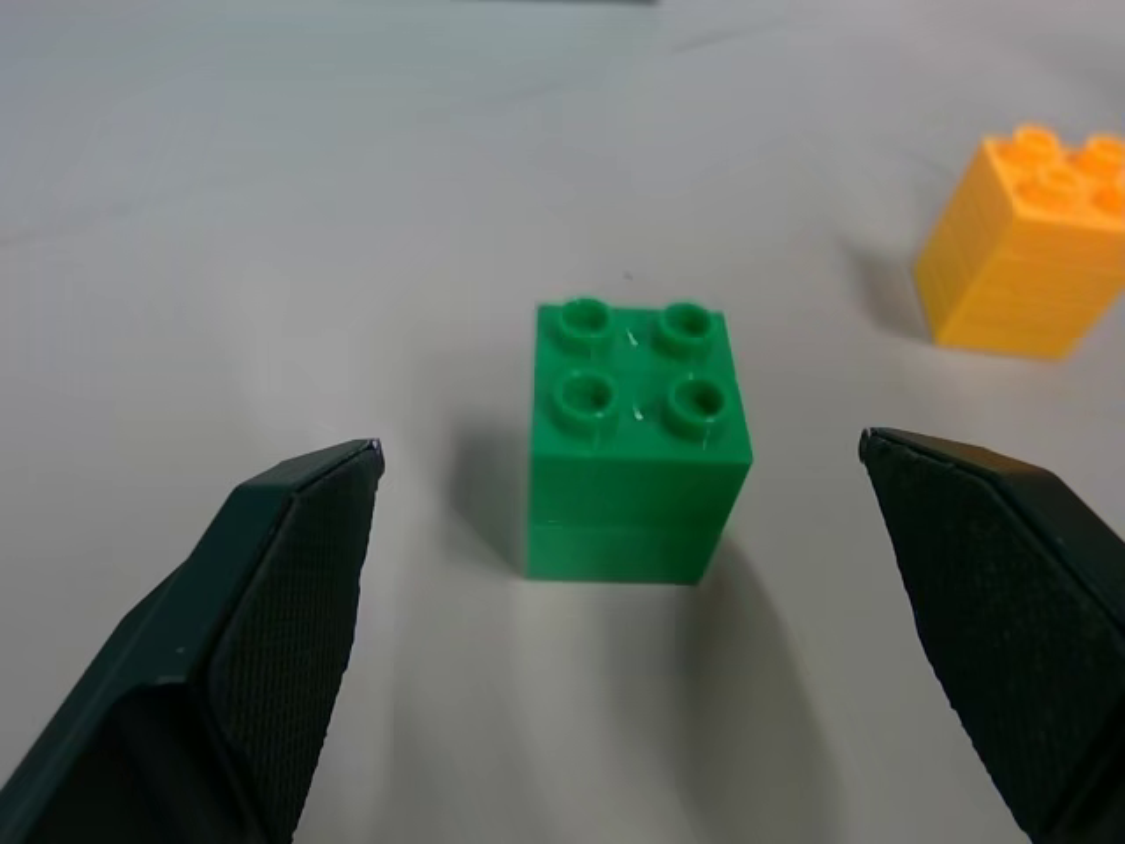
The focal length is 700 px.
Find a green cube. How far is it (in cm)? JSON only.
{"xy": [637, 429], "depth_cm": 10.2}
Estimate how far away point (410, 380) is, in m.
0.154
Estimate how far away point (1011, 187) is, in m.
0.147
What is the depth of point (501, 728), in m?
0.108
